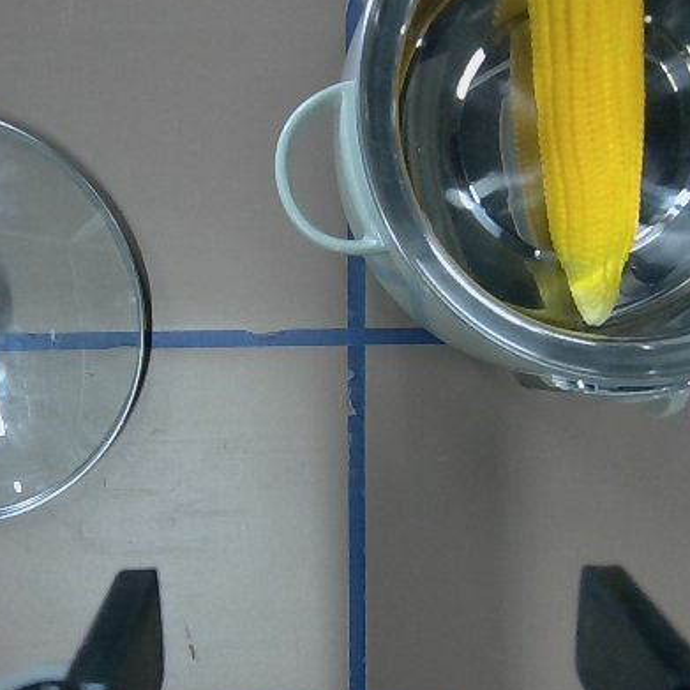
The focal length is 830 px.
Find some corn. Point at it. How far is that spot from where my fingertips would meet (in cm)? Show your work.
Where the fingertips would meet: at (370, 599), depth: about 15.9 cm
Corn: at (588, 27), depth: about 36.5 cm
Ahead = object depth - fingertip depth = 36.5 - 15.9 = 20.6 cm
Right of the fingertips: about 11.2 cm
Down from the fingertips: about -20.4 cm
Distance = sqrt(ahead^2 + right^2 + down^2) = sqrt(20.6^2 + 11.2^2 + (-20.4)^2) = 31.1 cm
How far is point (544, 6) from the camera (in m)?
0.374
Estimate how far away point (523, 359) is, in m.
0.350
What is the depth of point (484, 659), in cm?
50.9
